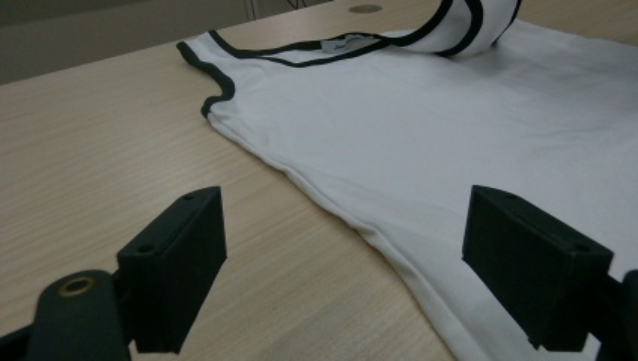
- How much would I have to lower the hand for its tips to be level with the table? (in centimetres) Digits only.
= 4.3
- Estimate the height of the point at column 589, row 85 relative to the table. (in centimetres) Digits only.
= 0.0
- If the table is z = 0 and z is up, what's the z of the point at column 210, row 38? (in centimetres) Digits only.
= 1.8
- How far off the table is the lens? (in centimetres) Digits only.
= 12.3
